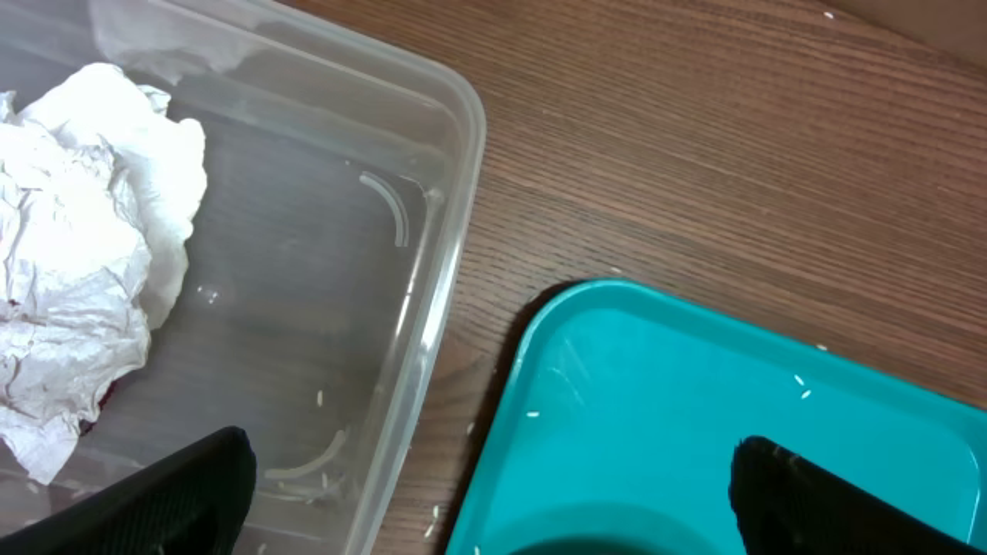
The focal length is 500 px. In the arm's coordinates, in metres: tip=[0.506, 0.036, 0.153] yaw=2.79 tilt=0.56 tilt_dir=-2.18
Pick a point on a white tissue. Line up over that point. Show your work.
White tissue: pixel (101, 161)
Going straight down, the gripper lands at: (442, 373)
Error right in the picture: about -0.132 m
Error up in the picture: about 0.083 m
Picture right, in the arm's axes = (cos(yaw), sin(yaw)) = (cos(2.79), sin(2.79)) = (-0.939, 0.344)
Picture up, in the arm's axes = (-sin(yaw), cos(yaw)) = (-0.344, -0.939)
Move = error right * picture right + error up * picture up = -0.132 * (-0.939, 0.344) + 0.083 * (-0.344, -0.939) = (0.095, -0.123) m
Goal = tip + move = (0.506, 0.036) + (0.095, -0.123) = (0.601, -0.087) m
Length of the move = sqrt(0.095^2 + (-0.123)^2) = 0.155 m
Lined up already (within 0.02 m)? 0.155 >= 0.02, so no
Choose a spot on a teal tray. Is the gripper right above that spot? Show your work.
Teal tray: pixel (650, 380)
Going straight down, the gripper lands at: (442, 373)
Error right in the picture: about 0.108 m
Error up in the picture: about -0.003 m
Picture right, in the arm's axes = (cos(yaw), sin(yaw)) = (cos(2.79), sin(2.79)) = (-0.939, 0.344)
Picture up, in the arm's axes = (-sin(yaw), cos(yaw)) = (-0.344, -0.939)
Move = error right * picture right + error up * picture up = 0.108 * (-0.939, 0.344) + (-0.003) * (-0.344, -0.939) = (-0.100, 0.040) m
Goal = tip + move = (0.506, 0.036) + (-0.100, 0.040) = (0.406, 0.076) m
Length of the move = sqrt((-0.100)^2 + 0.040^2) = 0.108 m
Lined up (within 0.02 m)? 0.108 >= 0.02, so no
